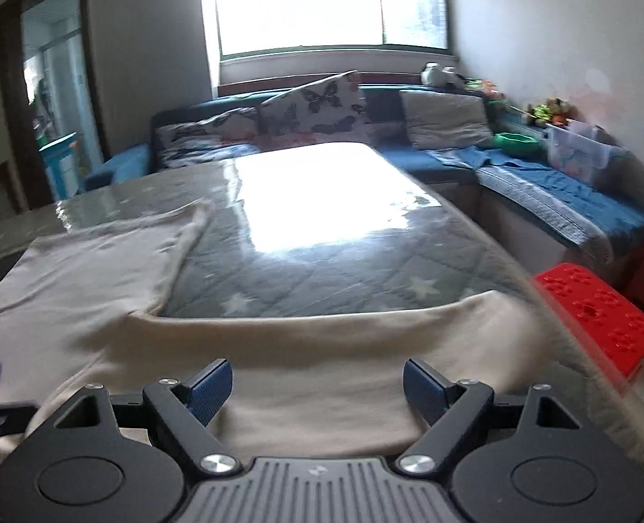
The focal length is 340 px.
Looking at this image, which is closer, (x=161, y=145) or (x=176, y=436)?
(x=176, y=436)

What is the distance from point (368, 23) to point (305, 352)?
317.5 cm

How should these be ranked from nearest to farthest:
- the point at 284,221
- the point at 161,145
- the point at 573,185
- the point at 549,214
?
the point at 284,221 < the point at 549,214 < the point at 573,185 < the point at 161,145

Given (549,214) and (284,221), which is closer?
(284,221)

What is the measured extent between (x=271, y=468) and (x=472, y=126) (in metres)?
2.35

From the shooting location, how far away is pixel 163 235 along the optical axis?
13.30 inches

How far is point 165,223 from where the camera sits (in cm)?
36.4

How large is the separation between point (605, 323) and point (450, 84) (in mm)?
2172

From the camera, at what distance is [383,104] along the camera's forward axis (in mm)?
2024

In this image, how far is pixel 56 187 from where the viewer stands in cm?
242.9

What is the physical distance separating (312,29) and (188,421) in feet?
10.25

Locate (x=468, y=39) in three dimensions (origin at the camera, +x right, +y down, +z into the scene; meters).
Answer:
(1.299, -1.997, 2.347)

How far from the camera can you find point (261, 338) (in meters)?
0.20

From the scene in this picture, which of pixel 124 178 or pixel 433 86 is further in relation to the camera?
pixel 433 86

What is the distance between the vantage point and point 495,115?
2.06m

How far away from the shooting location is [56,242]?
0.36 meters

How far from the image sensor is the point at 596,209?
109.1 cm

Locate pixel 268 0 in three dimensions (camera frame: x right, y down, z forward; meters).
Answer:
(-0.435, -2.228, 2.222)

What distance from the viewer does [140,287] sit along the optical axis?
25.6 cm

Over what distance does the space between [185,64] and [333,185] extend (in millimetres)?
2018

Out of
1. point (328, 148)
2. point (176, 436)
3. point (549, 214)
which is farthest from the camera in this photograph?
point (549, 214)

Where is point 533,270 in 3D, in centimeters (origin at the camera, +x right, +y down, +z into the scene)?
(91.5, 2.7, 126.7)

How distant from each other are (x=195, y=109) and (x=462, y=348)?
2.13 meters
